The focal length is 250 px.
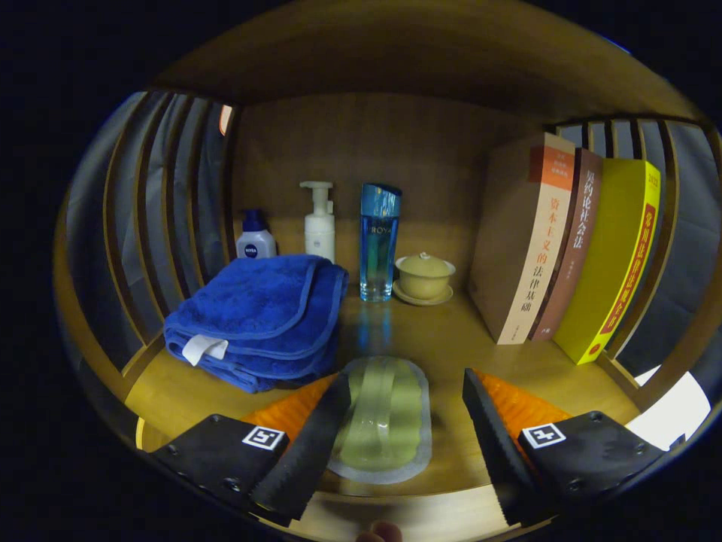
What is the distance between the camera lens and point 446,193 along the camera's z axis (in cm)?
35.8

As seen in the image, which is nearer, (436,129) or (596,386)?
(596,386)

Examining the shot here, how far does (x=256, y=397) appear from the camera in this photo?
0.594 feet

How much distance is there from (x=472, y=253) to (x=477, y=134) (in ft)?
0.79

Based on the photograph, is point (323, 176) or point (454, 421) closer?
point (454, 421)

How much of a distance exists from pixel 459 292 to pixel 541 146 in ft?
0.98

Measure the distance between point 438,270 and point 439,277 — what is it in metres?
0.01

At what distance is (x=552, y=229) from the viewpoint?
191 millimetres

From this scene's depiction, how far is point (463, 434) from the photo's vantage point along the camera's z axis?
0.459 ft

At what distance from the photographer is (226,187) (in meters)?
0.35

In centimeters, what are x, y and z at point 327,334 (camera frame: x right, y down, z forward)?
(-3.1, 6.3, 20.9)

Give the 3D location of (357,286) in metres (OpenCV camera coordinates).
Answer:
(-0.006, 0.029, 0.413)

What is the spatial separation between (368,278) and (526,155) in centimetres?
28.4

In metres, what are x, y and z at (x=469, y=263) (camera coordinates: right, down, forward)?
(0.188, -0.016, 0.400)

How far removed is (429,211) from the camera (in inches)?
14.67

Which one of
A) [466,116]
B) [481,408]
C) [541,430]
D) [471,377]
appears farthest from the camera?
[466,116]

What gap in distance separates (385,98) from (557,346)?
0.49 metres

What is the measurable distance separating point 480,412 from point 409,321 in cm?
22.8

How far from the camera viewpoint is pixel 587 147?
7.64 inches

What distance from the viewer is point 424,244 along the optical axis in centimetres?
39.6

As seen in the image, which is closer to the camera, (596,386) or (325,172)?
(596,386)

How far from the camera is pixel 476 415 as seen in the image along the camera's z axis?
3.71 inches

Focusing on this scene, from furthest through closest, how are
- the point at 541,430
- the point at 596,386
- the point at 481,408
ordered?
the point at 596,386, the point at 481,408, the point at 541,430
